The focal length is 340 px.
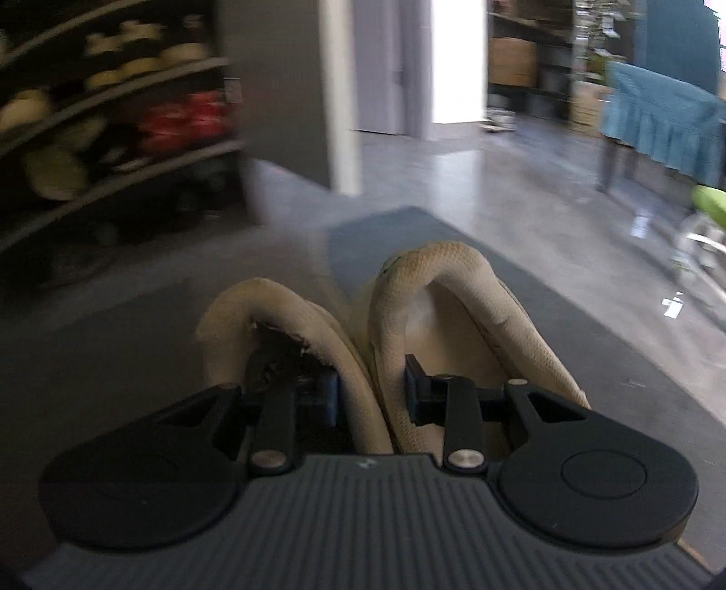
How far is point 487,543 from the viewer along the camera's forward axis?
38 mm

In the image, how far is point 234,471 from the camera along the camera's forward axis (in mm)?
53

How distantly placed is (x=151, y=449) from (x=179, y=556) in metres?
0.027

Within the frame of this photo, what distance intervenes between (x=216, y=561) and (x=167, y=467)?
0.077ft

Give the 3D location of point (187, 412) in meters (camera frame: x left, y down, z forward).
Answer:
(0.045, 0.029, 0.071)

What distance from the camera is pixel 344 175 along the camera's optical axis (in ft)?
1.024

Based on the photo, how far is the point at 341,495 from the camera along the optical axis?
49mm

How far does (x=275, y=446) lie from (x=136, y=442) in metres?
0.031

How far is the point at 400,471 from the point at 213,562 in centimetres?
3.7

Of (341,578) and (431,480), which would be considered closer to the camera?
(341,578)

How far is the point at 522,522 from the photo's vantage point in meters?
0.041

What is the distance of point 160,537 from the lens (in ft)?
0.114

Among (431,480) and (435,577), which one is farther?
(431,480)

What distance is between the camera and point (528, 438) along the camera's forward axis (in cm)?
6.1

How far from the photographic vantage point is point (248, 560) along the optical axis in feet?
0.114

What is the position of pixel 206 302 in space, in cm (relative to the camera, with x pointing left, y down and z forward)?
(24.5, 0.8, 46.3)
